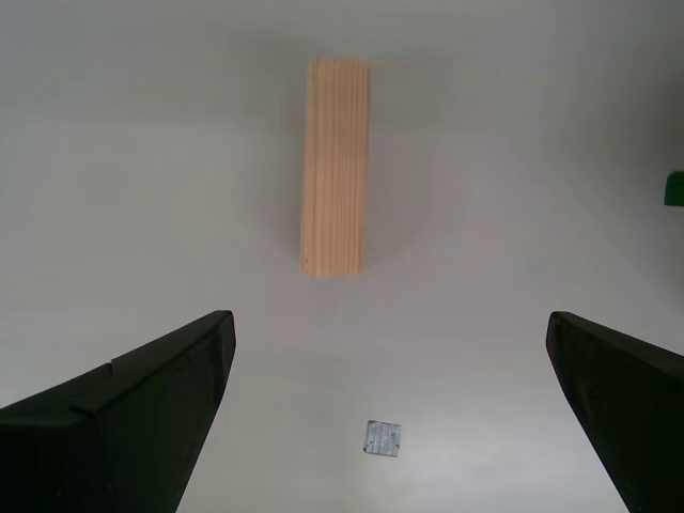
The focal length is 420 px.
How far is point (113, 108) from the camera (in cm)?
29.7
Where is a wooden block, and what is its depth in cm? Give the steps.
Position in the image: (338, 96)
Opposite edges: (332, 276), (339, 58)
Apparent size = √((339 − 332)² + (276 − 58)²) = 218 px
Actual size ≈ 11.8 cm
Distance from the camera = focal length × actual size / apparent size = 420 × 11.8 / 218 = 22.7 cm
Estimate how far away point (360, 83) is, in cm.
22.7
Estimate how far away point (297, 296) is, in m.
0.300
